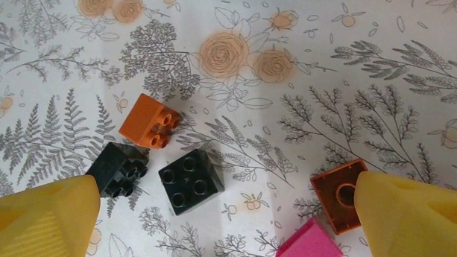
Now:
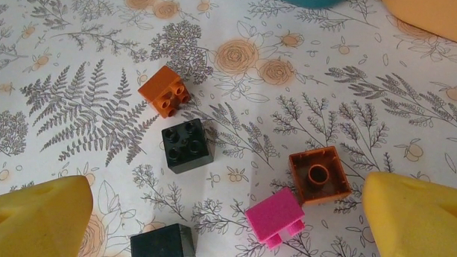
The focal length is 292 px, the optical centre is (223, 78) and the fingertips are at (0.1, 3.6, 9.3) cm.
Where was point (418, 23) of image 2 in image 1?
out of view
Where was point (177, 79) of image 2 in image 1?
[161, 107]
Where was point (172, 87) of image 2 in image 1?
[158, 118]
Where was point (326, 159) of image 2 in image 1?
[353, 173]
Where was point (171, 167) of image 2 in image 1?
[180, 214]
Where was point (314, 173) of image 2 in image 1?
[343, 194]
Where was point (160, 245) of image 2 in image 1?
out of view
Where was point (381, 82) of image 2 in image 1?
[400, 54]
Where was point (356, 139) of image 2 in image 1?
[382, 133]
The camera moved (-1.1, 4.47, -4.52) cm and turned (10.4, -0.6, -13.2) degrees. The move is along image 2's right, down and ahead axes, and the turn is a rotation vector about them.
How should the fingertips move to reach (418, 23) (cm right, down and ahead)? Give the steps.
Same point in image 1: out of view, so can't triangulate
Depth by eye ≈ 25.0 cm
Right of the camera ≈ 16.9 cm
Down from the camera ≈ -4.7 cm
From the fingertips = (right, down, depth) − fingertips = (16.9, -4.7, 25.0) − (0.1, 3.6, 9.3) = (16.8, -8.3, 15.7) cm
If I closed now, would that point be between the fingertips? no
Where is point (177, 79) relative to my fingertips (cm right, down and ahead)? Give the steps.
Same point in image 1: (161, 107)
Lens distortion: small
Corrected for the turn = (161, 107) rotated by (-10.4, 0.6, 13.2) degrees = (151, 146)
Shift in y = 146 − 79 = 67 px
Pixels from centre = 146 − 78 = 68 px
Depth = (focal length × move down − pixels from centre × move ahead) ÷ shift = (292 × 4.47 − 68 × (-4.52)) ÷ 67 = (1305.24 − (-307.36)) ÷ 67 = 1612.6 ÷ 67 = 24.1 cm
Right of the camera = (x − centre x) × depth ÷ focal length = (177 − 223) × 24.1 ÷ 292 = -3.8 cm
Down from the camera = (y − centre y) × depth ÷ focal length = (79 − 78) × 24.1 ÷ 292 = 0.1 cm
From the fingertips = (right, down, depth) − fingertips = (-3.8, 0.1, 24.1) − (0.1, 3.6, 9.3) = (-3.9, -3.5, 14.8) cm
If I closed now, would that point be between the fingertips? no
